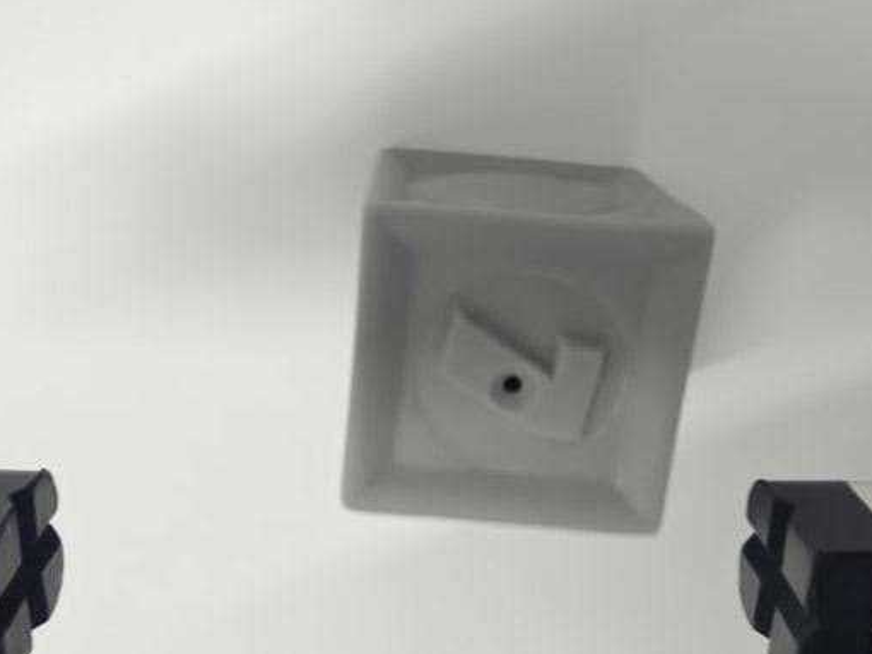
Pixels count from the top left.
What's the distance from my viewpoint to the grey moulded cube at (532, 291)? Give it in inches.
5
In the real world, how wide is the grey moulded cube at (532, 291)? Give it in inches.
2
